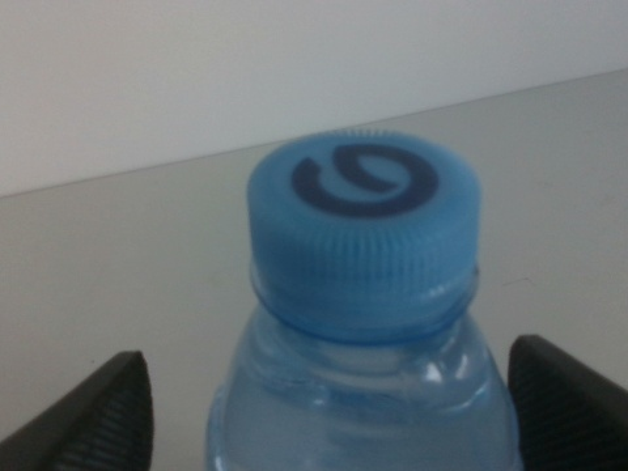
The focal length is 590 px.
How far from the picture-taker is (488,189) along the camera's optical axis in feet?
1.301

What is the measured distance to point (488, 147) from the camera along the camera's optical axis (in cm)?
44.6

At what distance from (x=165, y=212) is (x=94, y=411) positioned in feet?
0.955

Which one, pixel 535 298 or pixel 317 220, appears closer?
pixel 535 298

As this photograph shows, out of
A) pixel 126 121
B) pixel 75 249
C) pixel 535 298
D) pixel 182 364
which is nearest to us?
pixel 182 364

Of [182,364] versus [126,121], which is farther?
[126,121]

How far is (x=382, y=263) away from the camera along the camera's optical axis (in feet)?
1.076

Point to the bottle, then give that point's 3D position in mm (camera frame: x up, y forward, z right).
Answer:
(361, 342), at (-51, 283, 23)

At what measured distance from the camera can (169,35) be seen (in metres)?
0.370

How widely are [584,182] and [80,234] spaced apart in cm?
32.5

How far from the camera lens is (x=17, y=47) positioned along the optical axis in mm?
342

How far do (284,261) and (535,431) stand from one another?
236 mm

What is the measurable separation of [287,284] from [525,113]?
0.961 feet

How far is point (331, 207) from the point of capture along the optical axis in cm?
38.1

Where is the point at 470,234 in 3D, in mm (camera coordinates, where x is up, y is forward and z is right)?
(0, 353, 93)

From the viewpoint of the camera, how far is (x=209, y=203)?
386 millimetres

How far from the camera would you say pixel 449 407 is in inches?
9.76

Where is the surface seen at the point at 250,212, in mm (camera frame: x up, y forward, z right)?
(14, 374, -40)
